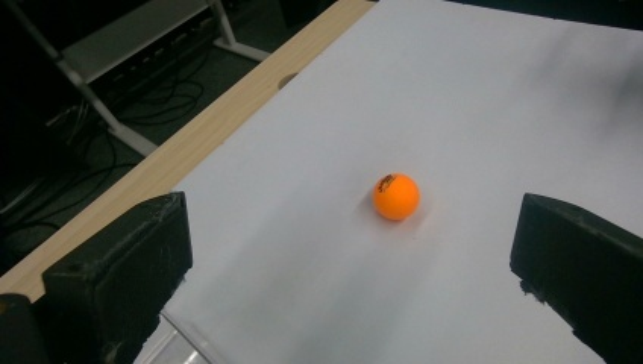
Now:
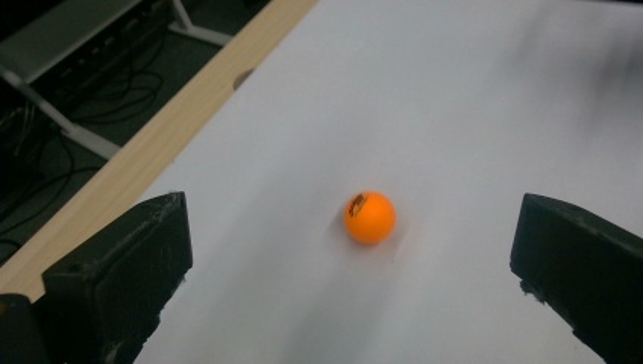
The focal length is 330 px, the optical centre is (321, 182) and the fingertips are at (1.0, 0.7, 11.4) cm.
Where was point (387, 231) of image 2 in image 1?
[411, 209]
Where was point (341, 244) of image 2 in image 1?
[369, 219]
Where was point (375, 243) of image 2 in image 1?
[400, 219]
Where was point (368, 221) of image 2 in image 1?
[394, 198]
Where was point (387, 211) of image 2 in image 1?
[412, 191]
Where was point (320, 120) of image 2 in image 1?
[356, 116]
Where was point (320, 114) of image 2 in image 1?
[356, 111]
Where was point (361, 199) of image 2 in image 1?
[390, 178]
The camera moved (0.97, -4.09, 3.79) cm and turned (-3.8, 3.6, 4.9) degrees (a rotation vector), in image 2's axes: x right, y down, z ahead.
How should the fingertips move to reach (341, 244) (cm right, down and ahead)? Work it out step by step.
Same point in image 1: (369, 219)
Lens distortion: small
With the camera's turn undone = (369, 219) rotated by (3.8, -3.6, -4.9) degrees = (350, 194)
Shift in y = 194 - 244 = -50 px
Pixels from centre = 194 - 182 = 12 px
Depth = (focal length · move down - pixels from centre · move ahead) / shift = (330 · (-4.09) - 12 · 3.79) / (-50) = (-1349.7 - 45.48) / (-50) = -1395.18 / (-50) = 27.9 cm
Right of the camera = (x - centre x) · depth / focal length = (341 - 321) · 27.9 / 330 = 1.7 cm
Down from the camera = (y - centre y) · depth / focal length = (244 - 182) · 27.9 / 330 = 5.2 cm
Offset = (right, down, depth) - fingertips = (1.7, 5.2, 27.9) - (1.0, 0.7, 11.4) = (0.7, 4.5, 16.5) cm
Would closing now pinch that exact spot? no
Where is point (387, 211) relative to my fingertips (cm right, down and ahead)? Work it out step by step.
Same point in image 1: (412, 191)
Lens distortion: small
With the camera's turn undone = (412, 191) rotated by (3.8, -3.6, -4.9) degrees = (390, 162)
Shift in y = 162 - 211 = -49 px
Pixels from centre = 162 - 182 = -20 px
Depth = (focal length · move down - pixels from centre · move ahead) / shift = (330 · (-4.09) - (-20) · 3.79) / (-49) = (-1349.7 - (-75.8)) / (-49) = -1273.9 / (-49) = 26.0 cm
Right of the camera = (x - centre x) · depth / focal length = (387 - 321) · 26.0 / 330 = 5.2 cm
Down from the camera = (y - centre y) · depth / focal length = (211 - 182) · 26.0 / 330 = 2.3 cm
Offset = (right, down, depth) - fingertips = (5.2, 2.3, 26.0) - (1.0, 0.7, 11.4) = (4.2, 1.6, 14.6) cm
Would closing now pinch that exact spot? no
